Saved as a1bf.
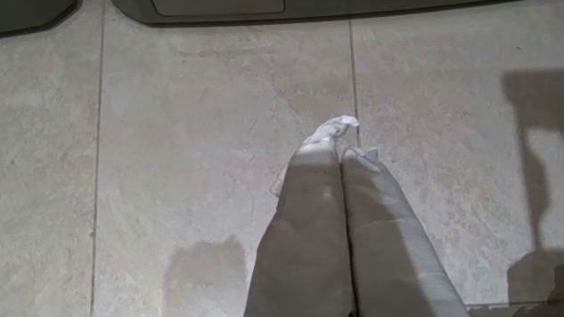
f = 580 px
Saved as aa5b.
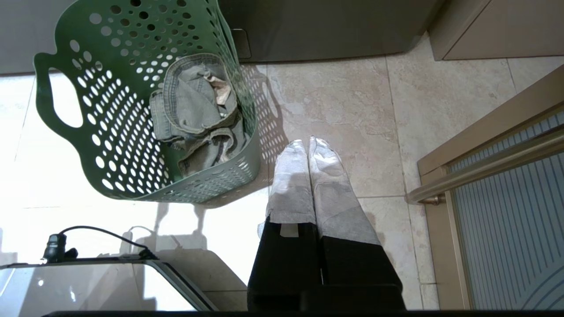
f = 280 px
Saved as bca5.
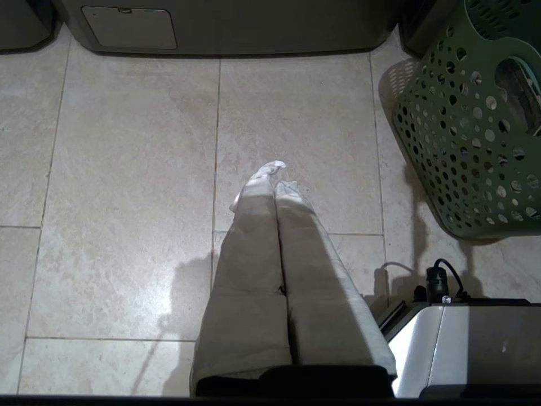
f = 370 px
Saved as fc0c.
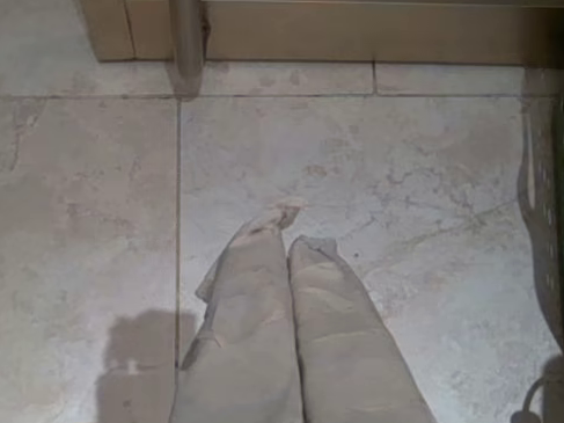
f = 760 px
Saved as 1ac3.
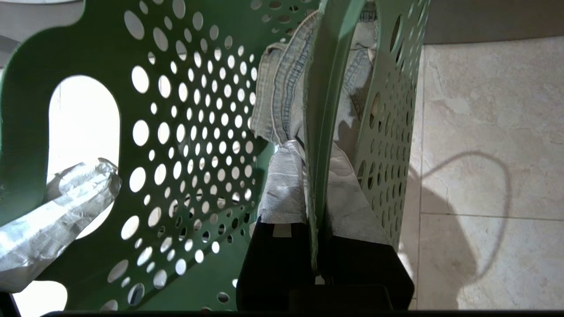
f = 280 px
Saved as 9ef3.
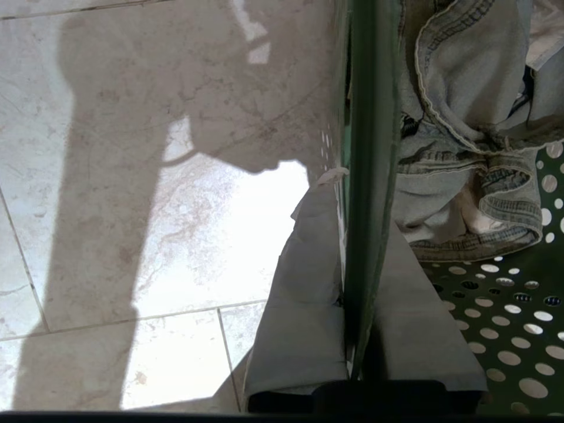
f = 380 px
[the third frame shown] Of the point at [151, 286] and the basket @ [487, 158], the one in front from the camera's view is the basket @ [487, 158].
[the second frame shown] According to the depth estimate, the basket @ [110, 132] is 53.8 centimeters from the camera.
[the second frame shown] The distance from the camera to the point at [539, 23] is 64.6 centimeters.
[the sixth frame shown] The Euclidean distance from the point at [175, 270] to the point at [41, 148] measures 20.2 centimeters.
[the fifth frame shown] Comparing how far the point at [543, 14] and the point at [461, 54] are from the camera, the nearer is the point at [543, 14].
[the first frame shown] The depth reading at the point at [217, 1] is 71.0 centimeters.
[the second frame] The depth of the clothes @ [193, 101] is 69.7 centimeters.
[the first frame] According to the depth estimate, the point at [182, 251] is 69.2 centimeters from the camera.
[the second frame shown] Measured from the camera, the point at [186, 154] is 69.4 centimeters away.
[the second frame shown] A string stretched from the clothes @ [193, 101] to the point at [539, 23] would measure 82.8 centimeters.
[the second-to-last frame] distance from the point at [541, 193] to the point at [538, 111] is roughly 17.5 centimeters
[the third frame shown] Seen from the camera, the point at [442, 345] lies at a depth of 46.1 centimeters.
